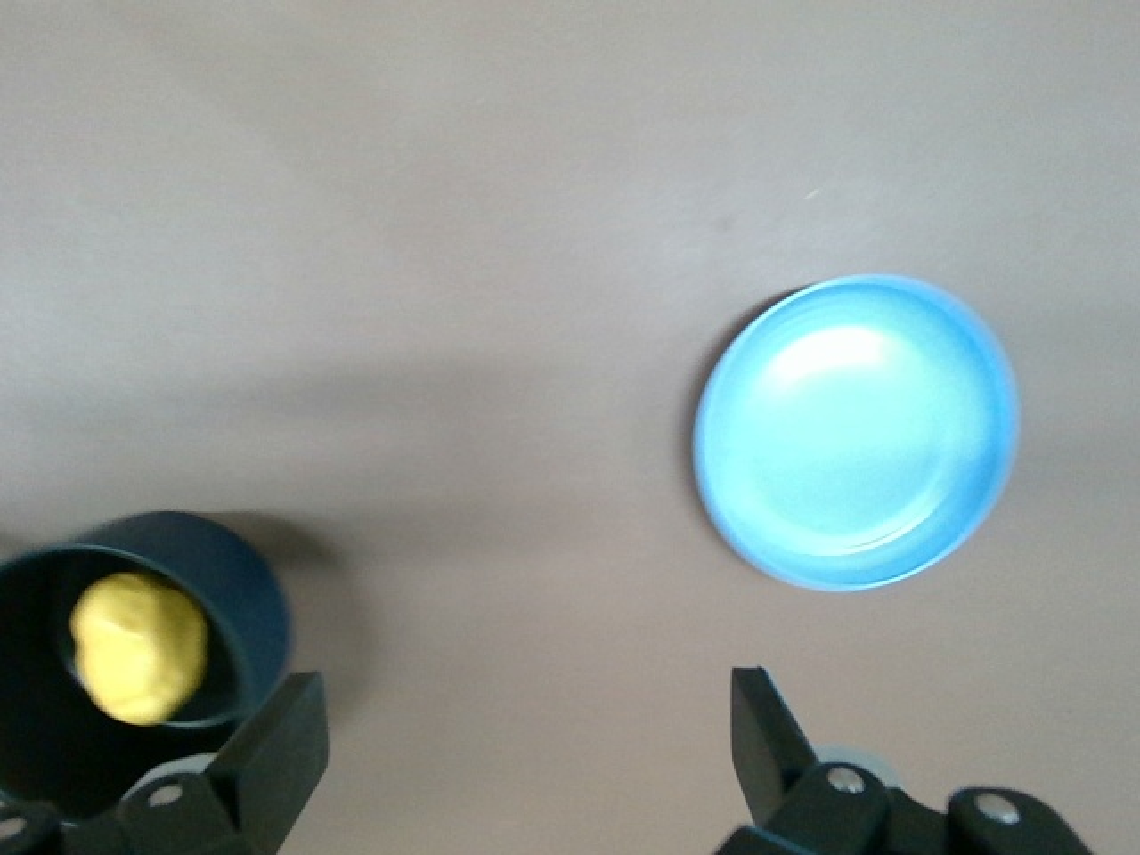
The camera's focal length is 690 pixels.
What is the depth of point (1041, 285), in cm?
43.6
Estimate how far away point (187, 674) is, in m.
0.427
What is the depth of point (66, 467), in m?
0.438
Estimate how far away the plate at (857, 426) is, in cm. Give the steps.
Real size ≈ 20.1 cm
Edge pixels: (695, 431), (1016, 431)
Size in pixels = 1016 − 695 = 321 px
Distance = focal length × real size / size in pixels = 690 × 20.1 / 321 = 43.2 cm
